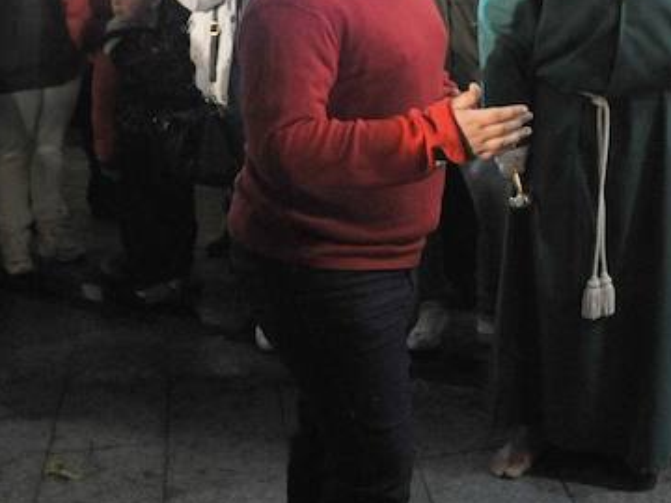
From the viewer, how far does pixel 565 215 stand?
378 cm

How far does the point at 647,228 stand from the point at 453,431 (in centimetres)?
98

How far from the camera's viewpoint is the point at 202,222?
646 centimetres

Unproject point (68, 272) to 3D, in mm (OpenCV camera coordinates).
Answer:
(-1139, 89, 6033)

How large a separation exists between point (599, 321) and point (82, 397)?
1.86m

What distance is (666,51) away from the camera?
3.56m

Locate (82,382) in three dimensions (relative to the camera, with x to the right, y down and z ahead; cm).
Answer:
(-87, 45, 491)

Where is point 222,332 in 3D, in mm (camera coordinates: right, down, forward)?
(-425, 305, 5332)

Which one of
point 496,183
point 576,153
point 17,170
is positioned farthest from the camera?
point 17,170

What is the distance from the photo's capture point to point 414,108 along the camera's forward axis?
2.58m

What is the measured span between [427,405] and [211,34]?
1.45 m

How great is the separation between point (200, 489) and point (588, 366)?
45.7 inches

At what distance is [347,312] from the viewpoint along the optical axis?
2602mm

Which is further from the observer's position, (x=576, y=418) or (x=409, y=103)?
(x=576, y=418)

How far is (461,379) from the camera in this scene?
4.78 metres

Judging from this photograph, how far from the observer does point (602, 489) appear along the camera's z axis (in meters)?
3.92

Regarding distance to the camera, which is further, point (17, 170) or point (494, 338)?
point (17, 170)

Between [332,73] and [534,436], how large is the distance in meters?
1.93

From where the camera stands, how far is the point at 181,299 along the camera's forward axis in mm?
5641

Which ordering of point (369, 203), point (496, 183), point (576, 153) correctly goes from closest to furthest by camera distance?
point (369, 203) → point (576, 153) → point (496, 183)

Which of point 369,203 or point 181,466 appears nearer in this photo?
point 369,203

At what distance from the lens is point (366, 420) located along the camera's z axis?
8.59ft

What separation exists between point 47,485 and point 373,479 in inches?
69.1
